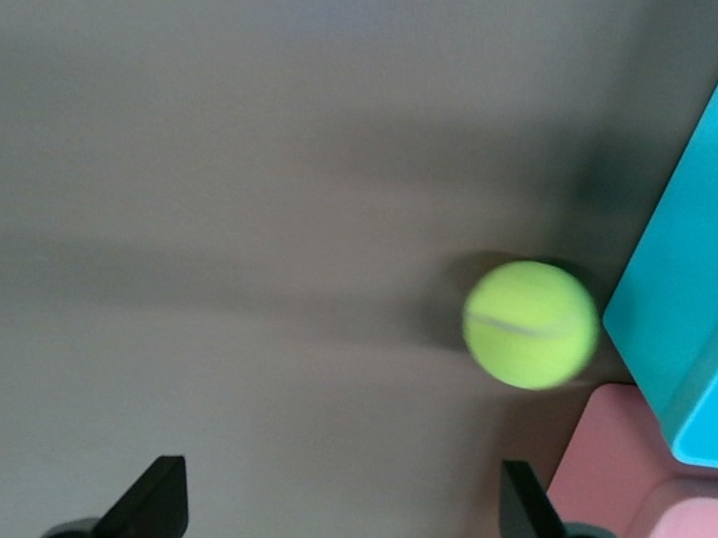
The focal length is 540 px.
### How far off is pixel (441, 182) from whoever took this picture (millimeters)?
260

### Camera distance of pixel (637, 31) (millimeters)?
229

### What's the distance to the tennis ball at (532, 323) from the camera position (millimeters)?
243

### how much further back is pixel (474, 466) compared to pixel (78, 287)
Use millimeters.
78

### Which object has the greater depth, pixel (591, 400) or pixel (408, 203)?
pixel (591, 400)

